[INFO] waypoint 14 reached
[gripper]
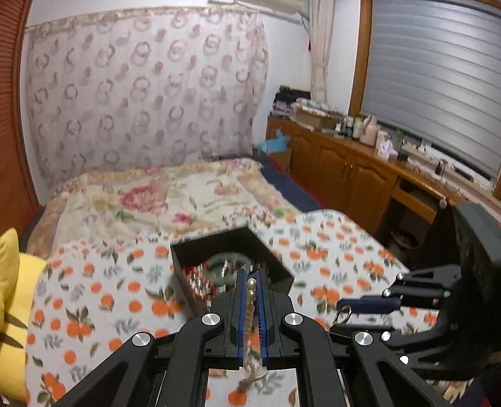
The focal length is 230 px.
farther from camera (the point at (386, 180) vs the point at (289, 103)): the point at (289, 103)
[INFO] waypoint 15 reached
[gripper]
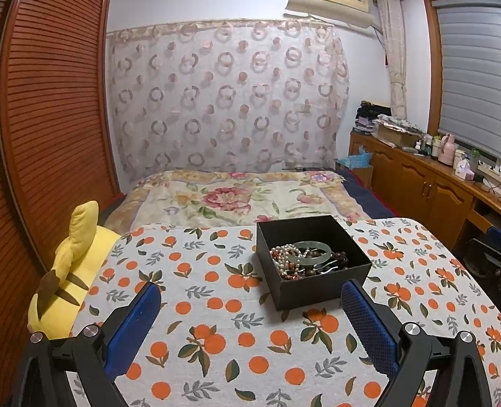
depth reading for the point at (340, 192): 1.25 metres
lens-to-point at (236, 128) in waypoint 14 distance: 2.17 metres
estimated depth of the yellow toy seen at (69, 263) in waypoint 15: 0.36 metres
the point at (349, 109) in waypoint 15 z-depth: 2.05 metres
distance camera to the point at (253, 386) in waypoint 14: 0.19 metres
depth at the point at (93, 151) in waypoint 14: 1.61 metres
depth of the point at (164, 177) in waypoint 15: 1.33 metres
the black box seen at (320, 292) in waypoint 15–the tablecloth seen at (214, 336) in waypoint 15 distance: 0.14 metres
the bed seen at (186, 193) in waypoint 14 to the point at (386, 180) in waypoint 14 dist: 1.22 metres
